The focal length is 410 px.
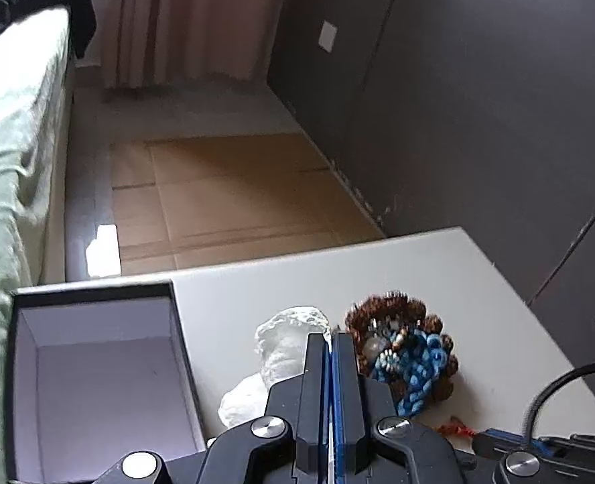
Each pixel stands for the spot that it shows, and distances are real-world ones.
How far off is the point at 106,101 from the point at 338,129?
2.913 feet

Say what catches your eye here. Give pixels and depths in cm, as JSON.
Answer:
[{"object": "open black box", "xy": [103, 370], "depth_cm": 24.2}, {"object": "dark grey wall", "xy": [592, 40], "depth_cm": 51.2}]

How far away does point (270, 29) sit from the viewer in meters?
1.51

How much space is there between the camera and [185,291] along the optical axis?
310 mm

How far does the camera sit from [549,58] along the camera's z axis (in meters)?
0.60

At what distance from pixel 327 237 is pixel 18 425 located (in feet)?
3.12

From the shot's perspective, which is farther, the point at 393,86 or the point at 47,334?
the point at 393,86

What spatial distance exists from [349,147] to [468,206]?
49.2 cm

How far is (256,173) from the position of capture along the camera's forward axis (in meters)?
1.23

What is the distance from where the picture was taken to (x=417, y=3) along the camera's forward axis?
87.8 centimetres

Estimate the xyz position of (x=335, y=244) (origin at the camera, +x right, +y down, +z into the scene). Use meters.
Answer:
(0.098, 0.006, 1.066)

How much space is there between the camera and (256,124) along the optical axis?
1.45 meters

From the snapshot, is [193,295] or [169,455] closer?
[169,455]

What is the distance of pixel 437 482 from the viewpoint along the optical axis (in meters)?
0.06

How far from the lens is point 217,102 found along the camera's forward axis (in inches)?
60.02

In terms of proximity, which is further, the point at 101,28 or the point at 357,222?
the point at 101,28

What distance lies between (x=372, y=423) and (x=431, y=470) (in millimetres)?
20

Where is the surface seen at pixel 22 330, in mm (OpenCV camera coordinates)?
(-167, 53, 205)
